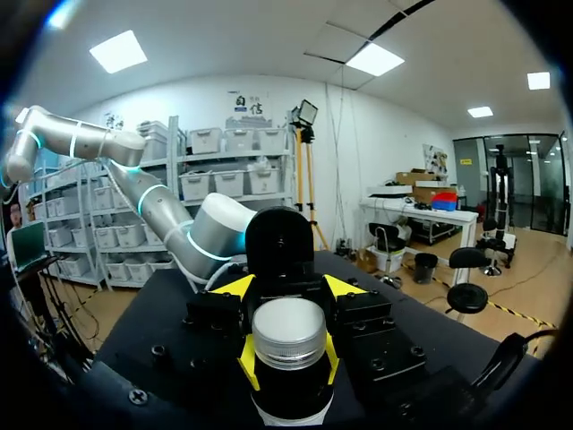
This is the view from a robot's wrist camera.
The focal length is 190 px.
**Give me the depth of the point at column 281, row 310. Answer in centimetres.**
That's 8.1cm.

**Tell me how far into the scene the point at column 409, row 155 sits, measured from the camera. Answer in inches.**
113.0in, roughly.

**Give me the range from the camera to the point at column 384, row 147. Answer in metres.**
Depth: 2.671m.

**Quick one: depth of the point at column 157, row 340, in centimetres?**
It's 22.5cm away.

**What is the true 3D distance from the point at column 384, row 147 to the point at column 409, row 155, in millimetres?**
It's about 695mm.

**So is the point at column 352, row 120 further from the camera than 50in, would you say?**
yes

